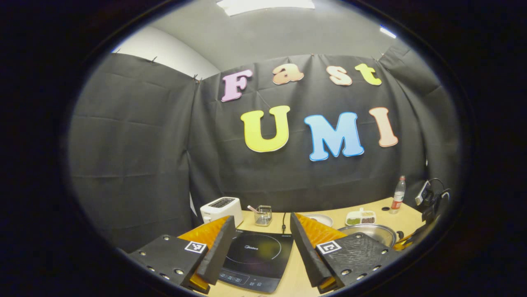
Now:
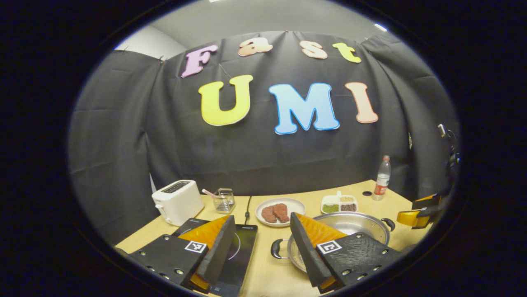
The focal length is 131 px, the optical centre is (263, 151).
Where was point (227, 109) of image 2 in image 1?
[268, 138]
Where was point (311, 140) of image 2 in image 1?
[340, 165]
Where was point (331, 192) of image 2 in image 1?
[355, 209]
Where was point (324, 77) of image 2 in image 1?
[350, 104]
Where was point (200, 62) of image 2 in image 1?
[238, 87]
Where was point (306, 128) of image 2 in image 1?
[336, 155]
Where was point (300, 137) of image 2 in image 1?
[330, 163]
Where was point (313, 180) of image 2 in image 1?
[340, 200]
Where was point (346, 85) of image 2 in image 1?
[370, 111]
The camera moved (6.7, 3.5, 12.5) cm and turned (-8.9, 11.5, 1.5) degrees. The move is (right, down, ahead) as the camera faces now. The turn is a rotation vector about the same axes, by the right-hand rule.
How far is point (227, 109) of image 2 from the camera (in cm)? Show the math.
Match in image 1: (268, 138)
Lens distortion: too large to triangulate
Depth ≈ 72.4 cm
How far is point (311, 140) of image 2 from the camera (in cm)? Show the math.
Match in image 1: (340, 165)
Lens distortion: too large to triangulate
Depth ≈ 70.2 cm
